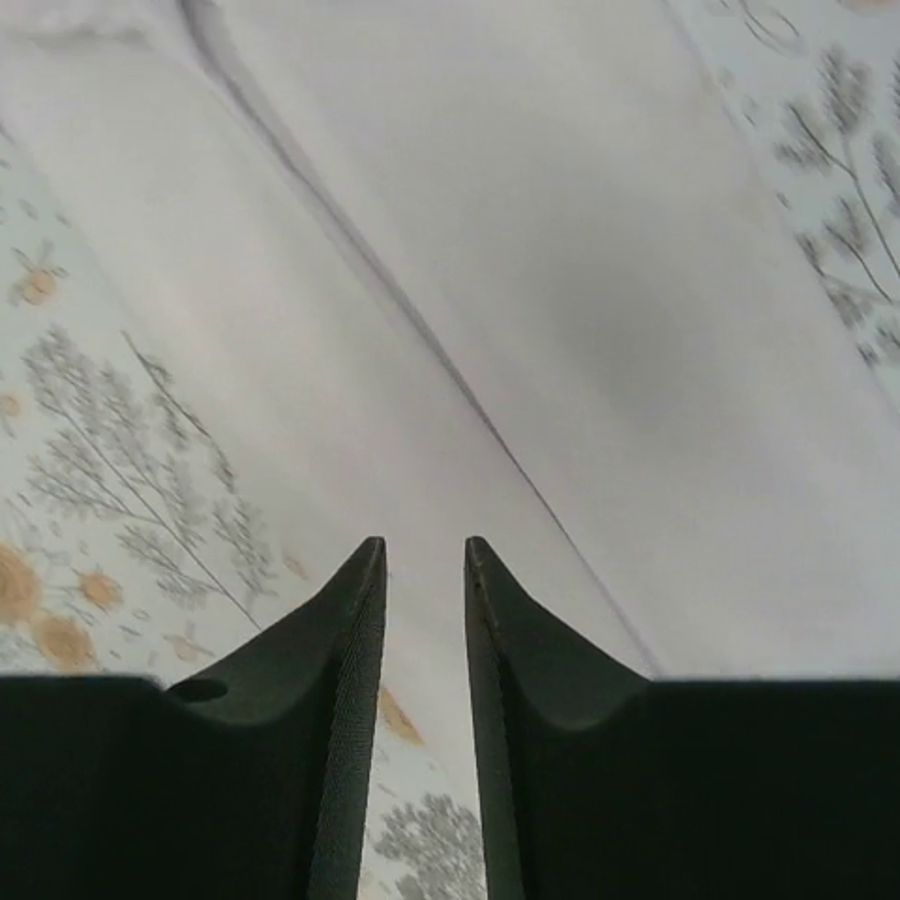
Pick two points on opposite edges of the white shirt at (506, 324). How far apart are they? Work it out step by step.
Physical span ~ 20.7 cm
Endpoints: (269, 479), (751, 166)
Span in pixels = sqrt((751 - 269)**2 + (479 - 166)**2) = 575 px
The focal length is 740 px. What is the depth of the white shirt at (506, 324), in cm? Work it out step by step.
Depth = focal length * physical span / span in pixels = 740 * 20.7 / 575 = 26.6 cm
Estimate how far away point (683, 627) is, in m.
0.279
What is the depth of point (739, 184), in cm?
23.6
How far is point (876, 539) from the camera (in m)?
0.256
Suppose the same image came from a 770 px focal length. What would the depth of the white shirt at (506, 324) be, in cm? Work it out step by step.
Depth = focal length * physical span / span in pixels = 770 * 20.7 / 575 = 27.7 cm
